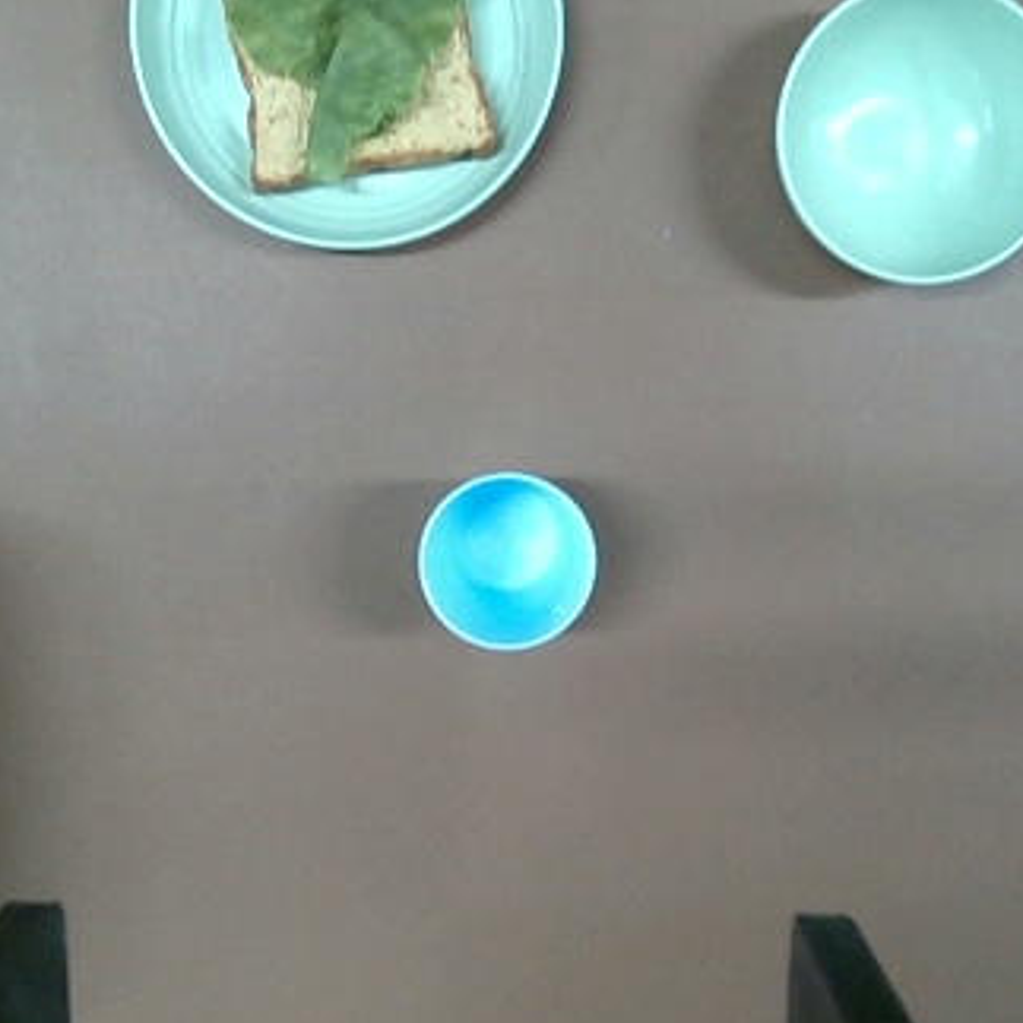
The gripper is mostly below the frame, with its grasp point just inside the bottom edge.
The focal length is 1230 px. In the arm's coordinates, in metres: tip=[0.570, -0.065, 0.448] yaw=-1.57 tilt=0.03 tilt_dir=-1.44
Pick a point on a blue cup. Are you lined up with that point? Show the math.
Blue cup: pixel (508, 549)
Going straight down, the gripper lands at: (461, 569)
Error right in the image: about 0.023 m
Error up in the image: about 0.008 m
Image right, in the arm's axes = (cos(yaw), sin(yaw)) = (cos(-1.57), sin(-1.57)) = (0.001, -1.000)
Image up, in the arm's axes = (-sin(yaw), cos(yaw)) = (1.000, 0.001)
Move = error right * image right + error up * image up = 0.023 * (0.001, -1.000) + 0.008 * (1.000, 0.001) = (0.008, -0.023) m
Target = tip + move = (0.570, -0.065) + (0.008, -0.023) = (0.578, -0.088) m
Length of the move = sqrt(0.008^2 + (-0.023)^2) = 0.024 m
Lined up (within 0.02 m)? 0.024 >= 0.02, so no
